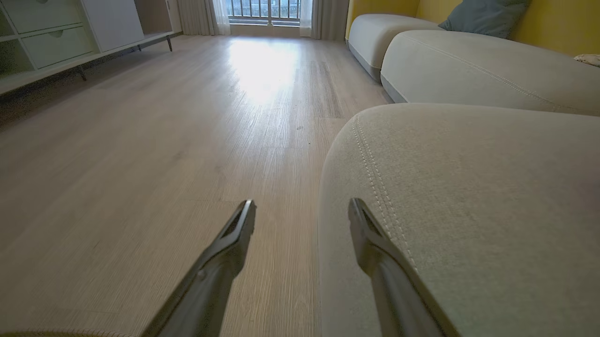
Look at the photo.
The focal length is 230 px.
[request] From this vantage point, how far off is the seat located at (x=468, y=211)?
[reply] 16 cm
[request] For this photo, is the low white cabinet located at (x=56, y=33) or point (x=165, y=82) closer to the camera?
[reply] the low white cabinet located at (x=56, y=33)
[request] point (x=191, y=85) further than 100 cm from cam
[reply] yes
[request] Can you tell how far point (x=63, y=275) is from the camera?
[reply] 47 cm
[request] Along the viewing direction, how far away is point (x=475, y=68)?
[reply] 64 cm
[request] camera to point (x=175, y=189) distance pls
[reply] 69 cm
